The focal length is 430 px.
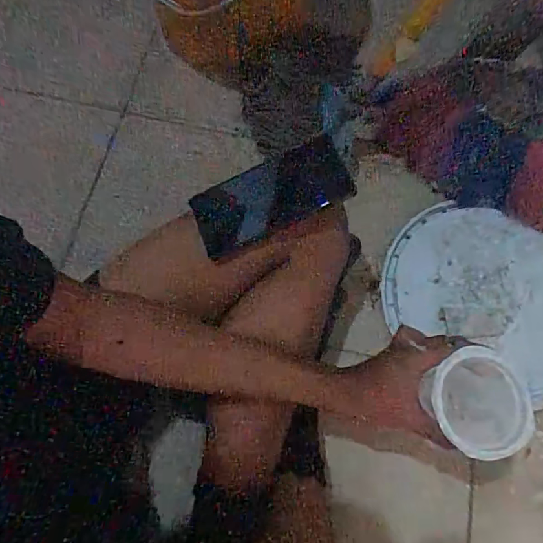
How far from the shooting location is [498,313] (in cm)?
59.1

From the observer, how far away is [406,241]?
63.0 centimetres

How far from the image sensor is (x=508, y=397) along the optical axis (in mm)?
424

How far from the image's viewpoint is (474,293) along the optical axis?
59.8 cm

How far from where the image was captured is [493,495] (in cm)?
57.1

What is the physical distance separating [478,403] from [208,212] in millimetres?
321

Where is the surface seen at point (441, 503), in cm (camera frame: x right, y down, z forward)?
(20.6, 28.0, 54.8)

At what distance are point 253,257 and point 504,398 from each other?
280 mm

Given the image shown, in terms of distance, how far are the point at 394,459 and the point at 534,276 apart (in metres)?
0.318

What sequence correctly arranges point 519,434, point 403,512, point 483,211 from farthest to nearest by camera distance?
point 483,211 → point 403,512 → point 519,434

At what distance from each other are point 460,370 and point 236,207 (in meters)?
0.286

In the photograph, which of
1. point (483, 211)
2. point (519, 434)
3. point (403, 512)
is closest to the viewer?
point (519, 434)

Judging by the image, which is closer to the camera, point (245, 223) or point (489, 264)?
point (245, 223)

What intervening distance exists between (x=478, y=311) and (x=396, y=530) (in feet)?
0.966

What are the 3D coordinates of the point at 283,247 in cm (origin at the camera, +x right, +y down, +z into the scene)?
(1.2, -2.6, 45.2)

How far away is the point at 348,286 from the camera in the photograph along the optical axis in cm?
59.2

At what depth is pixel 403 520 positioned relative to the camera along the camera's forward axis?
559mm

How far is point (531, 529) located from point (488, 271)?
0.321 meters

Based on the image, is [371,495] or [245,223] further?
[371,495]

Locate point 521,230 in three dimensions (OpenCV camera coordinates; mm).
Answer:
(360, -61, 621)

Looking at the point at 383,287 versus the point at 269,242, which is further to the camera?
the point at 383,287

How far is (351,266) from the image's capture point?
59.1 cm

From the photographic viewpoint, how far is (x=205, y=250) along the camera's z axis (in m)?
0.431
